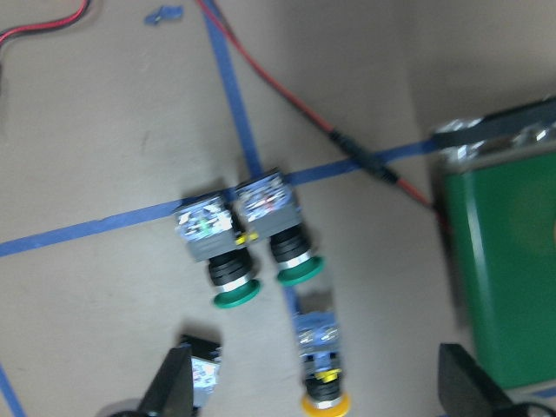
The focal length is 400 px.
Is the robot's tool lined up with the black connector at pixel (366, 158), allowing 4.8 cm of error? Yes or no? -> no
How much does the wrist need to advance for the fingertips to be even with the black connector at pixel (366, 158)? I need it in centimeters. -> 13.6
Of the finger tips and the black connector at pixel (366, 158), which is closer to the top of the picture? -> the black connector at pixel (366, 158)
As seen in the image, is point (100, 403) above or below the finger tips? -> below
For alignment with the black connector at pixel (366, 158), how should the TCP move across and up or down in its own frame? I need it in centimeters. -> 4.7 right / 7.9 up
